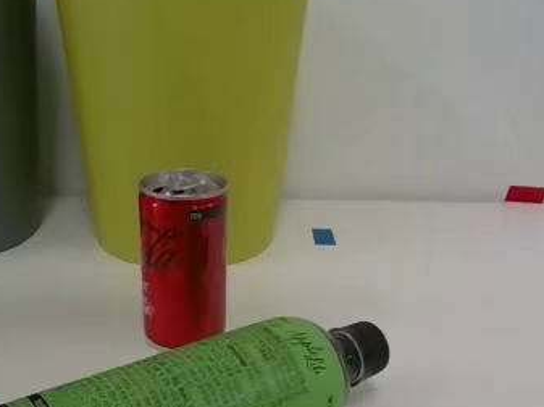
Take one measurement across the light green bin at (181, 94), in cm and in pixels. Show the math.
Actual size ≈ 16.8 cm
Edge pixels: (72, 106), (290, 112)
Apparent size = √((290 − 72)² + (112 − 106)²) = 218 px
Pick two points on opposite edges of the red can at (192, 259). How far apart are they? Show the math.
Actual size ≈ 5.0 cm
Edge pixels: (141, 259), (225, 259)
Apparent size = 225 − 141 = 84 px
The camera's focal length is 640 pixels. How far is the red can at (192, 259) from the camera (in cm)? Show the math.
Distance = focal length × actual size ÷ apparent size = 640 × 5.0 ÷ 84 = 38.1 cm
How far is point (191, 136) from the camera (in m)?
0.453
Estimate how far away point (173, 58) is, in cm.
42.1
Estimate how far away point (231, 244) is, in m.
0.508
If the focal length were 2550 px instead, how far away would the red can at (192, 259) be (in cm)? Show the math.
Distance = focal length × actual size ÷ apparent size = 2550 × 5.0 ÷ 84 = 151.8 cm
